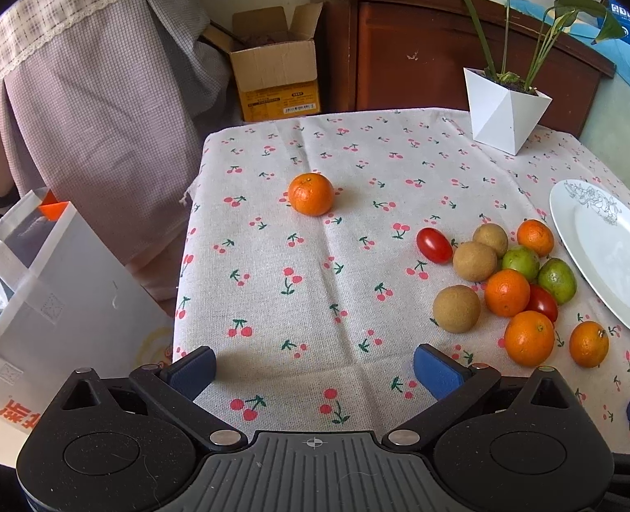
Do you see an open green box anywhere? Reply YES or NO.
NO

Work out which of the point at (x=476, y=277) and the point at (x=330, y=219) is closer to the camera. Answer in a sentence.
Depth-wise, of the point at (x=476, y=277) and the point at (x=330, y=219), the nearer is the point at (x=476, y=277).

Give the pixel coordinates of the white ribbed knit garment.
I can't spot any white ribbed knit garment.

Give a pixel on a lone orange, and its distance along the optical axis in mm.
(x=310, y=193), 203 mm

